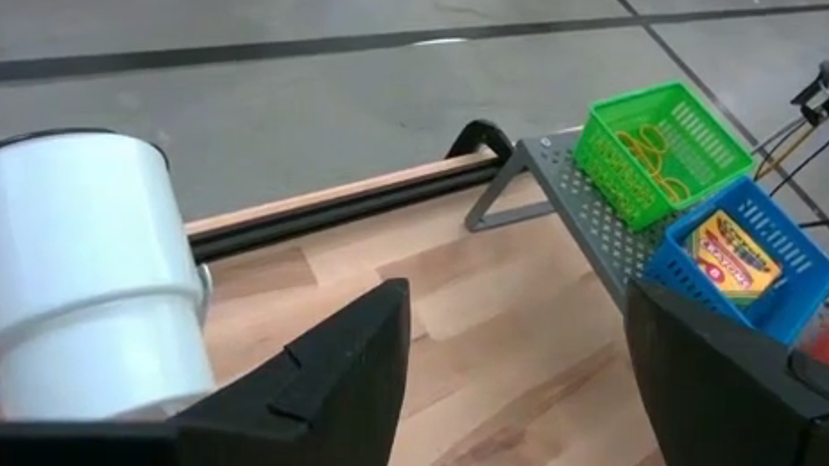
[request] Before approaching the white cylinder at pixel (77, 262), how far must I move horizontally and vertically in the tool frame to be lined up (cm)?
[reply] left by 19.9 cm, down by 6.8 cm
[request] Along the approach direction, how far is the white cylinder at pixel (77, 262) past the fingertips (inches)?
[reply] 6.0 in
